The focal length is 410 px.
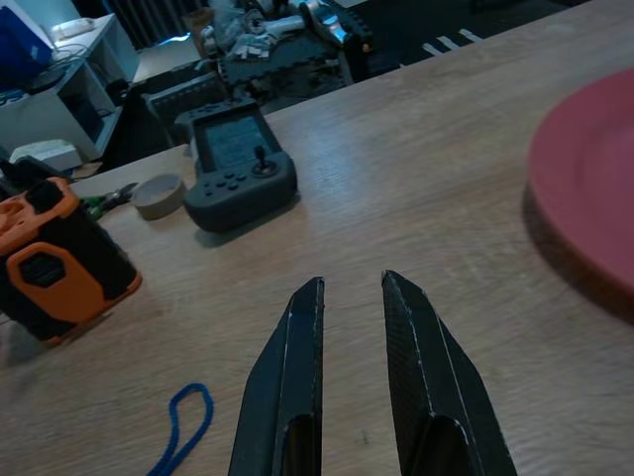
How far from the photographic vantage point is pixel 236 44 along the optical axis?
4.925 feet

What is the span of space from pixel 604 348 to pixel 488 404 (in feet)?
0.558

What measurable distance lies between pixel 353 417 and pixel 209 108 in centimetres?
36.7

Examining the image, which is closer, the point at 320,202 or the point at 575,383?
the point at 575,383

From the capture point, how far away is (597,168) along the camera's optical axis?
0.274 m

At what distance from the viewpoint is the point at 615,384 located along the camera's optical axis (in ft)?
0.610

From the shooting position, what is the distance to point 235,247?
0.326 m

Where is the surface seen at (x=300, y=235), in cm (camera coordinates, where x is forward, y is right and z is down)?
(31.6, -1.8, -0.2)

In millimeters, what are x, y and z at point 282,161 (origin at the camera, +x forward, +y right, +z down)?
(336, -34, -63)

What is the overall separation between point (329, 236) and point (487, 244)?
10.9cm

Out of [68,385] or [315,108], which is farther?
[315,108]

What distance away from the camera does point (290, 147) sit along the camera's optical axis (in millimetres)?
417

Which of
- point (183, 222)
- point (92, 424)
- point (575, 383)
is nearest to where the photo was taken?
point (575, 383)

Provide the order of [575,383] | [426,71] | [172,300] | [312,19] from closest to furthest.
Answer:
[575,383]
[172,300]
[426,71]
[312,19]

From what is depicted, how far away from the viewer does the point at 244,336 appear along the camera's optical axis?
259 mm

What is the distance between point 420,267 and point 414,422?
19.8 cm

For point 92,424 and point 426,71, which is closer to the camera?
point 92,424

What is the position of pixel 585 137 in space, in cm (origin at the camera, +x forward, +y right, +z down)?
(28.8, 18.2, -7.1)

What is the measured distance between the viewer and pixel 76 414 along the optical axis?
0.819ft

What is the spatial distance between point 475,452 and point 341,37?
140.7cm

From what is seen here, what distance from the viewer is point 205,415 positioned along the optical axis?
0.744ft

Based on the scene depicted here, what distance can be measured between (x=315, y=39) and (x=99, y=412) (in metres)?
1.461

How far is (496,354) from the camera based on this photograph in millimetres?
209
